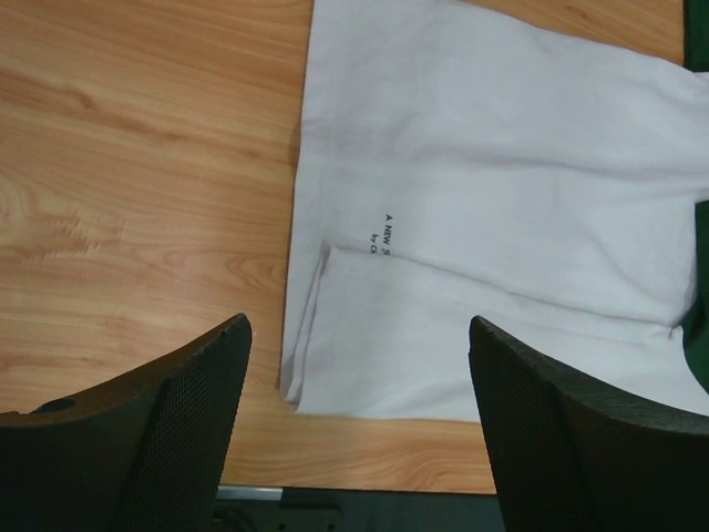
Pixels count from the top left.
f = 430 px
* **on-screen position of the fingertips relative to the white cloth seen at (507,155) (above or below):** below
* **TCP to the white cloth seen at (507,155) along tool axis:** 0.235m
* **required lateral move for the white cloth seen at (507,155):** right
